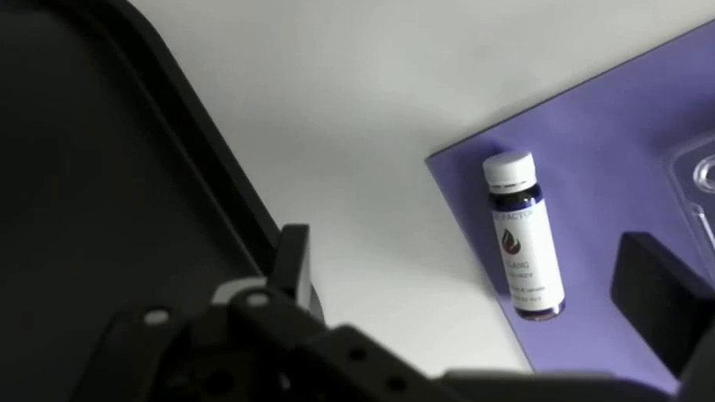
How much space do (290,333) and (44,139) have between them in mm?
164

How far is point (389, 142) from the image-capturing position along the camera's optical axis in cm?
27.2

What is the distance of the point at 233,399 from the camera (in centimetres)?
11.7

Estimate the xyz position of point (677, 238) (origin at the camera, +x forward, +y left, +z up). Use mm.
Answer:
(259, -146, -17)

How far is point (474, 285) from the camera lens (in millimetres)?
285

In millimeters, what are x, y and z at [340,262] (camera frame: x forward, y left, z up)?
(295, 9, -32)

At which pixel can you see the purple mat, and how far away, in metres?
(604, 135), 0.252 metres

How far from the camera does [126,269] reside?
221mm

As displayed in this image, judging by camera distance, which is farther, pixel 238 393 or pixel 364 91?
pixel 364 91

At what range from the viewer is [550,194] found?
0.265 metres

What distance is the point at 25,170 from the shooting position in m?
0.204

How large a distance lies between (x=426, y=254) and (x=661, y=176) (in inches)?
4.41

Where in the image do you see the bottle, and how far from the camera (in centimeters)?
(527, 242), 24.8 centimeters

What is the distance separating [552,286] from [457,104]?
9.3 centimetres

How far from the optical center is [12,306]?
179 millimetres

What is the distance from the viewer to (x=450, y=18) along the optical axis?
0.821 ft

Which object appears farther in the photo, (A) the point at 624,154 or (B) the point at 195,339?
(A) the point at 624,154

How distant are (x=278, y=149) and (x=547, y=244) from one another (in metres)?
0.135

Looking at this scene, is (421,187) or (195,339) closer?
(195,339)
